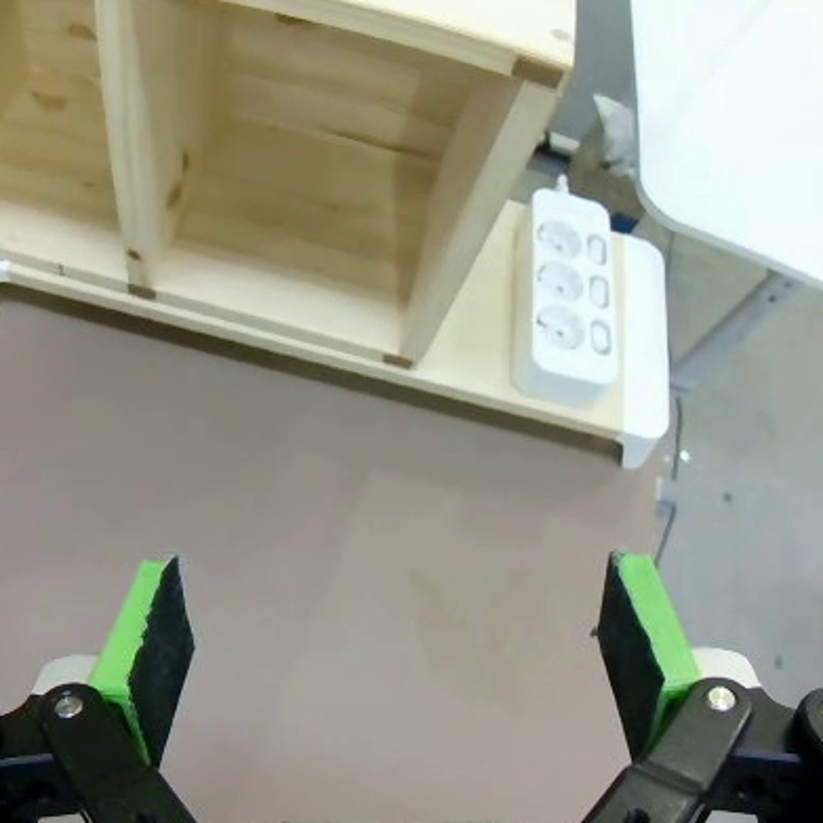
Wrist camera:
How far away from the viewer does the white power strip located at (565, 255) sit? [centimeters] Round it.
Close to 58 cm.
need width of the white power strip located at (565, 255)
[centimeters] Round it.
Something like 8 cm.
